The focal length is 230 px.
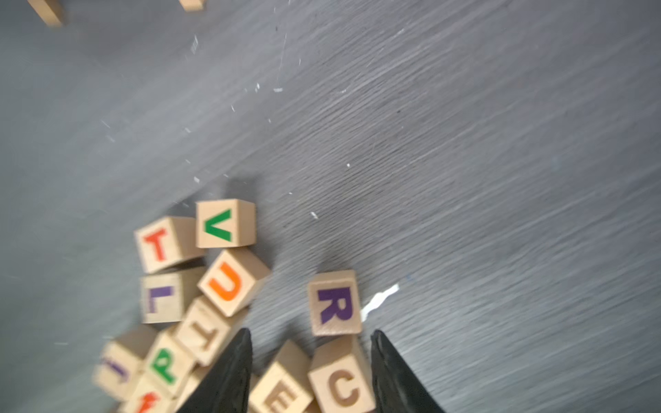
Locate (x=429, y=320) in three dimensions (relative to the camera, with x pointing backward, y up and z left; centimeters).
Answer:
(-15.2, -6.9, -7.1)

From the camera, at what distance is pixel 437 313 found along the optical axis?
0.495ft

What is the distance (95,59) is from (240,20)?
0.510ft

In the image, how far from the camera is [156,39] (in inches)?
8.30

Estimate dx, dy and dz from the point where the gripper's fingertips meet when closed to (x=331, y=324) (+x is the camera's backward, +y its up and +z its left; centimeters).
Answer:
(-4.3, -1.5, -0.5)

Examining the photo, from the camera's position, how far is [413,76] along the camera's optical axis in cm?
16.3

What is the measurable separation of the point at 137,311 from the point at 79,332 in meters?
0.07

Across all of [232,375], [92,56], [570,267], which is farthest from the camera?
[92,56]

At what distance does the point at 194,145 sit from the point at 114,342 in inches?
5.91

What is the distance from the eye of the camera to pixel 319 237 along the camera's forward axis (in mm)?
170

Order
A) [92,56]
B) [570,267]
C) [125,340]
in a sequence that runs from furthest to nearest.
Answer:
1. [92,56]
2. [125,340]
3. [570,267]

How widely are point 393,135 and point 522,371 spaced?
159mm

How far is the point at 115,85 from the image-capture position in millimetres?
217

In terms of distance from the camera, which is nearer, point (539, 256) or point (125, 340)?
point (539, 256)

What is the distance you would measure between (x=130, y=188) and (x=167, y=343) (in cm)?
13.2

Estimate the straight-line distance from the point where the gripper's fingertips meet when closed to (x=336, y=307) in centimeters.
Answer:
4.4

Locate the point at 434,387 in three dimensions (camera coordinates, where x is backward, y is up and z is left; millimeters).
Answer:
(-149, -108, -73)

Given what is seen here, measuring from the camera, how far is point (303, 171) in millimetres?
175

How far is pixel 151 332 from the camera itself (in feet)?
0.60

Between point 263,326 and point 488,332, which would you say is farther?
point 263,326

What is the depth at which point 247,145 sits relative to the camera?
0.610 ft

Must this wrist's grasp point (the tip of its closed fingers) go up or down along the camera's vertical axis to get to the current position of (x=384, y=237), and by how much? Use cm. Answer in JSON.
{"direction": "up", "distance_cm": 3.1}

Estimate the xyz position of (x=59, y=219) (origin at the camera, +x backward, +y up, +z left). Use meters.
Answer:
(-0.222, -0.010, 0.253)

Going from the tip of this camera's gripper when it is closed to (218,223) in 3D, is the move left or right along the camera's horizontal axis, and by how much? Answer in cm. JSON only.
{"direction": "left", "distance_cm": 7.0}

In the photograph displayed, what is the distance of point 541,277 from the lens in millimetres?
141

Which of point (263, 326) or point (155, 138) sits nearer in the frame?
point (263, 326)
